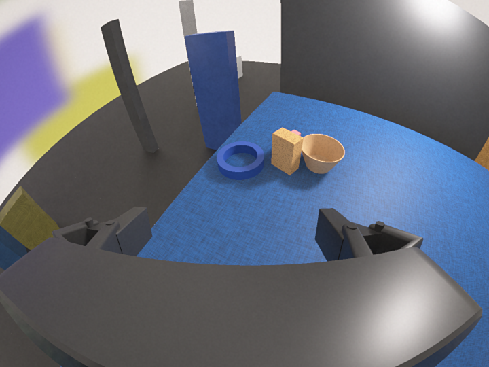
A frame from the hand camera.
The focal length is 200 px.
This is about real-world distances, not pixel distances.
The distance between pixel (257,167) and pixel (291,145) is 3.4 inches.
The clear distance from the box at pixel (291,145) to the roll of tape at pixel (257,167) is 0.6 inches.
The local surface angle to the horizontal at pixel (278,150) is 90 deg.
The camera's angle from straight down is 42 deg.
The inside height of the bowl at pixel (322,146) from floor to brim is 1.8 inches.
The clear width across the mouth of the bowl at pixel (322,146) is 3.8 inches.
